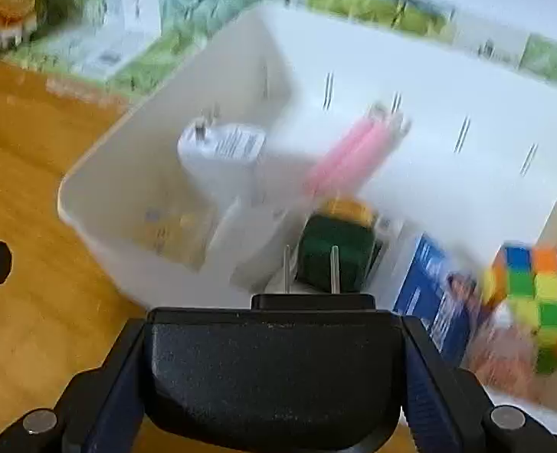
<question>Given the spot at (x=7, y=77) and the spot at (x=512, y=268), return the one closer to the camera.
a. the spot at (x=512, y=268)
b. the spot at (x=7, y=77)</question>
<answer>a. the spot at (x=512, y=268)</answer>
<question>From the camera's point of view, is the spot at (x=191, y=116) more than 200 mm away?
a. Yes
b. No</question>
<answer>a. Yes</answer>
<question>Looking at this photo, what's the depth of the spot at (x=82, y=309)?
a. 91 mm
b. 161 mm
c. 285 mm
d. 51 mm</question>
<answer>c. 285 mm</answer>
